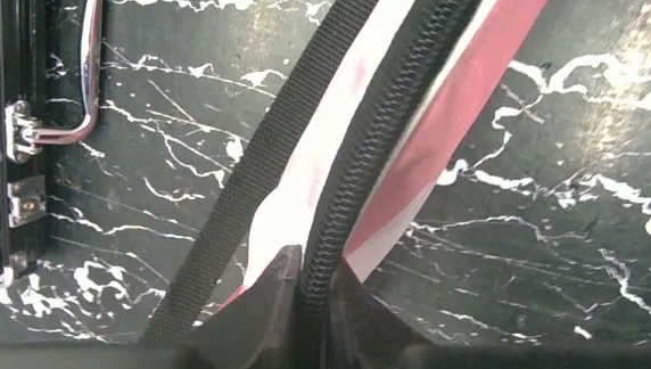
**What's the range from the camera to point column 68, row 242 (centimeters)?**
Estimated at 32.4 cm.

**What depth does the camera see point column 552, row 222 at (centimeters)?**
23.5 cm from the camera.

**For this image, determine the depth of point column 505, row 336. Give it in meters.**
0.256 m.

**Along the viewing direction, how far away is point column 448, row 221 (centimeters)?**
It's 24.9 cm away.

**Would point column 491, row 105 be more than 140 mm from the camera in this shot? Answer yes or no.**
Yes.

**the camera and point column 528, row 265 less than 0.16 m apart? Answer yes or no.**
No.

